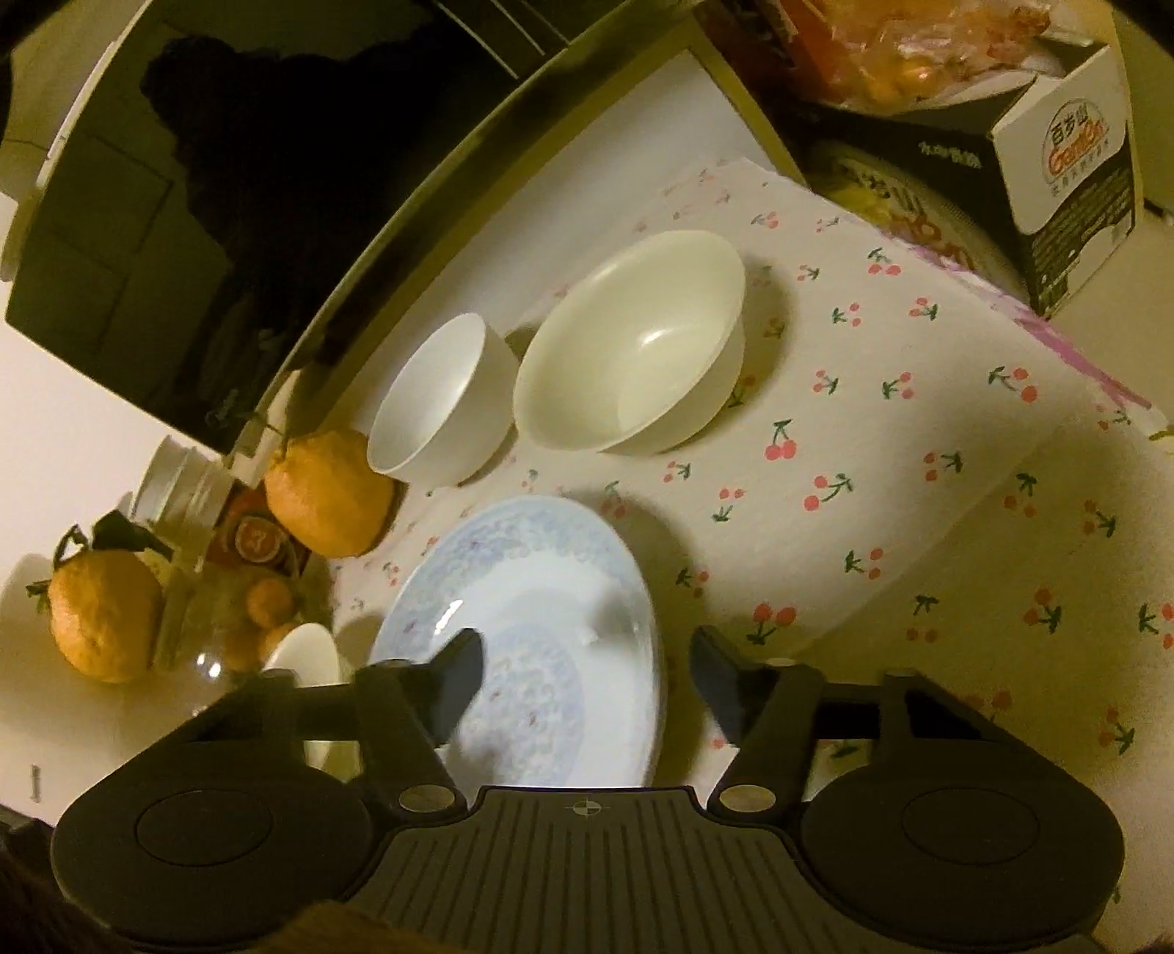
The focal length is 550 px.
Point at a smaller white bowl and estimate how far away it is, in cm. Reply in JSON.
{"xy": [467, 395], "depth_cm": 27.0}
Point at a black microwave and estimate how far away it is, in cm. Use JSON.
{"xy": [250, 153], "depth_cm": 21.8}
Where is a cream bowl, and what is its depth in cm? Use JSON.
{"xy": [633, 362], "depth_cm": 25.3}
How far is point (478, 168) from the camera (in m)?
0.318
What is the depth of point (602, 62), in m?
0.282
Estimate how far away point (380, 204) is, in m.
0.271
